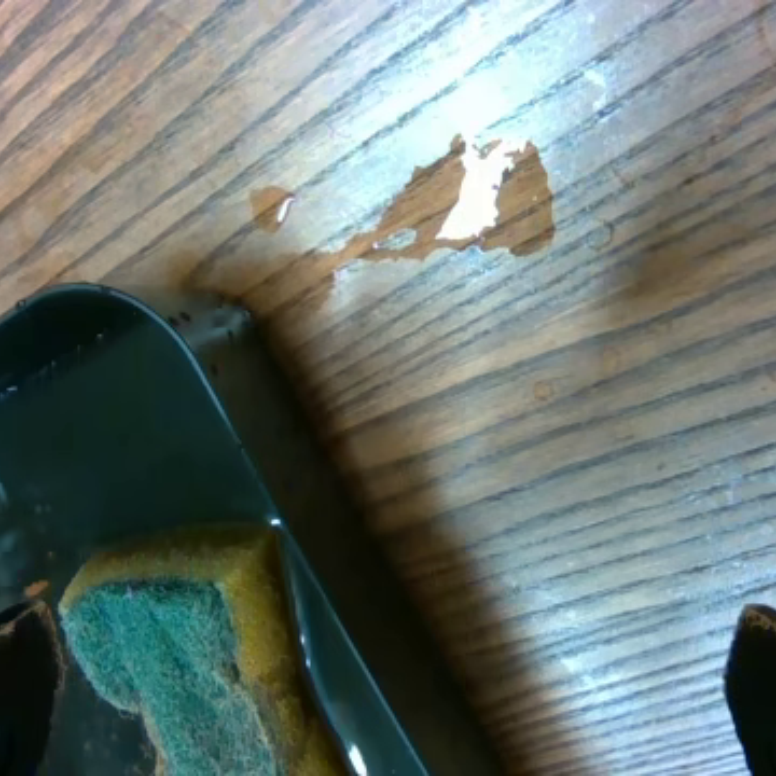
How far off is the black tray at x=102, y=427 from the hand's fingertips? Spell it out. Twelve centimetres
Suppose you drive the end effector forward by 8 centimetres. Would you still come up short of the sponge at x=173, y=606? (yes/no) No
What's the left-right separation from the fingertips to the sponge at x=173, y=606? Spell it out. Five centimetres to the left
